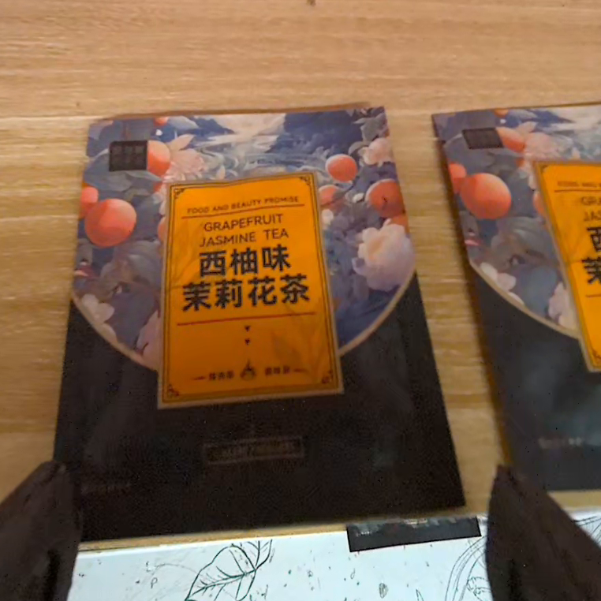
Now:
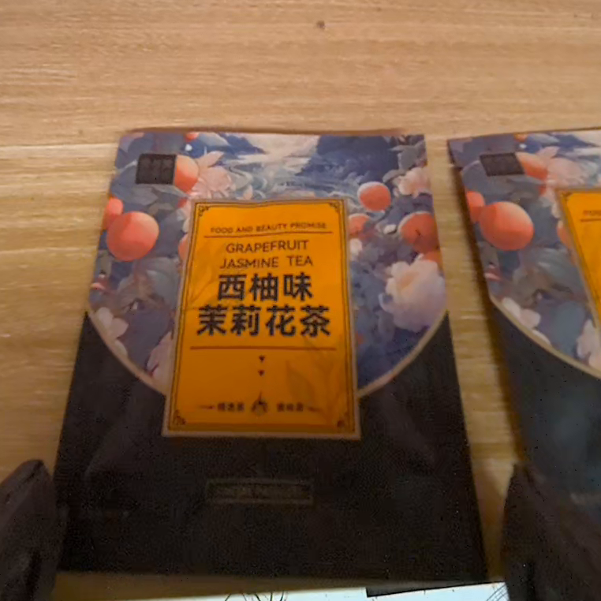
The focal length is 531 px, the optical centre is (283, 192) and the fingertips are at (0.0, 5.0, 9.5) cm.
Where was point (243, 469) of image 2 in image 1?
[237, 431]
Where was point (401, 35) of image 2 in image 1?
[389, 12]
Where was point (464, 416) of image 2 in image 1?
[439, 370]
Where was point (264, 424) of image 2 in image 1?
[254, 388]
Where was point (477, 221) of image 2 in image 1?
[459, 191]
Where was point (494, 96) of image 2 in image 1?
[477, 73]
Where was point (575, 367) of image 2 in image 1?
[546, 325]
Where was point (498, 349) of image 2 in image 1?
[476, 309]
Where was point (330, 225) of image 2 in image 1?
[301, 198]
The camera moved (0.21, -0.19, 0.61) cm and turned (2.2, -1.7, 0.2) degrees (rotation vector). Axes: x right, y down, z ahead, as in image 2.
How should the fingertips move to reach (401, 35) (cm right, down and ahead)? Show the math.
Match in image 1: (389, 12)
Lens distortion: small
Corrected for the turn = (389, 12) rotated by (-2.2, 1.7, -0.2) degrees = (403, 33)
Shift in x = 403 - 401 = 2 px, too small to triangulate
Depth by eye ~ 16.6 cm
Right of the camera ~ 3.7 cm
Down from the camera ~ -4.6 cm
Offset = (right, down, depth) - fingertips = (3.7, -4.6, 16.6) - (0.0, 5.0, 9.5) = (3.7, -9.6, 7.1) cm
Between the fingers? no
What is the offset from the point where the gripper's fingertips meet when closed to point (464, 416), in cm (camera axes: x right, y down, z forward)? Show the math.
Match in image 1: (439, 370)
Lens distortion: small
Corrected for the turn = (439, 370) rotated by (-2.2, 1.7, -0.2) degrees = (459, 394)
Shift in y = 394 - 416 = -22 px
Pixels from centre = 394 - 192 = 202 px
Depth = (focal length * move down - pixels from centre * move ahead) / shift = (531 * (-0.19) - 202 * 0.61) / (-22) = (-100.89 - 123.22) / (-22) = -224.11 / (-22) = 10.2 cm
Right of the camera ~ 3.5 cm
Down from the camera ~ 4.0 cm
Offset = (right, down, depth) - fingertips = (3.5, 4.0, 10.2) - (0.0, 5.0, 9.5) = (3.5, -1.0, 0.7) cm
Between the fingers? maybe
